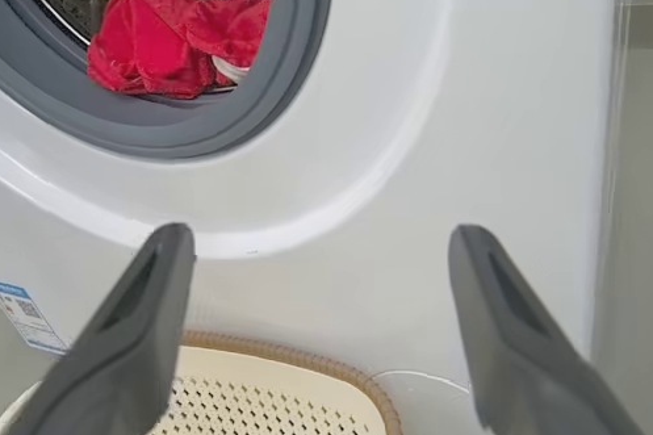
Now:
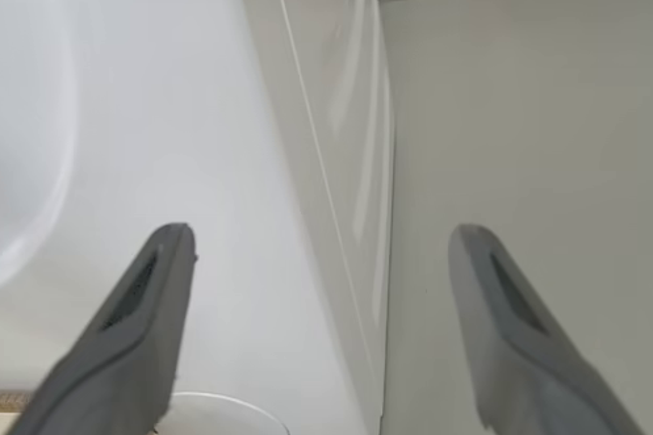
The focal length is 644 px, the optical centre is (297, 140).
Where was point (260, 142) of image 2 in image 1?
[588, 158]
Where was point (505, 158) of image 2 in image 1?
out of view
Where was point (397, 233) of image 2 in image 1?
[612, 278]
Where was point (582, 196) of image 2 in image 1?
out of view
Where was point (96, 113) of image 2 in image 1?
[446, 112]
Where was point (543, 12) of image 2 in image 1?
out of view
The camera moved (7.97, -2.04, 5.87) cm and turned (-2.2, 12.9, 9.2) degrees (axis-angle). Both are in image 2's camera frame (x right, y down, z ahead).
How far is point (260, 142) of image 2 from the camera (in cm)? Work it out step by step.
In image 1: (588, 158)
Lens distortion: small
Corrected for the turn = (588, 158) rotated by (2.2, -12.9, -9.2) degrees = (425, 100)
Disparity in x = 425 - 260 = 165 px
Pixels from centre = 425 - 297 = 128 px
Depth = (focal length * move right - pixels from centre * move ahead) / disparity = (644 * 7.97 - 128 * 5.87) / 165 = (5132.68 - 751.36) / 165 = 4381.32 / 165 = 26.6 cm
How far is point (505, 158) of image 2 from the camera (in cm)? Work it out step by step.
In image 1: out of view, so can't triangulate
Depth by eye: about 67.9 cm
